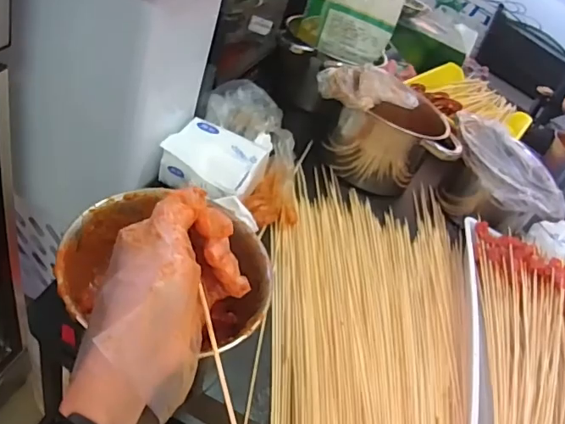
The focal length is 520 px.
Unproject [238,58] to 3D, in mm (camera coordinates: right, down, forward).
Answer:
(-65, -255, 836)

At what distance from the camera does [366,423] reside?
0.441 metres

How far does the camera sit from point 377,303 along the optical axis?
55.6cm

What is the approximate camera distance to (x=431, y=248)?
0.668m

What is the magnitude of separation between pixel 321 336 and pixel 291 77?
49.0 centimetres

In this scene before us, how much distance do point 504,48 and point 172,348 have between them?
90.54 inches

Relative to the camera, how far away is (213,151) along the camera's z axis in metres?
0.585

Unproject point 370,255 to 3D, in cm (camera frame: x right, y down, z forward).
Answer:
(10.3, 4.9, 60.9)

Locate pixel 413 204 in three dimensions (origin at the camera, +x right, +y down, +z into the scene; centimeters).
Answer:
(19.3, -1.5, 75.3)

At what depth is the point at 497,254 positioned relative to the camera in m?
0.632

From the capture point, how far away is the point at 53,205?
0.626 m

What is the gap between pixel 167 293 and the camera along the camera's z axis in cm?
28.0

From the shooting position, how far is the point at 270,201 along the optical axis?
0.609m

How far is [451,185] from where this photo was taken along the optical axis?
2.538ft

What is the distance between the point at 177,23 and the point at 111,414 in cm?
37.2
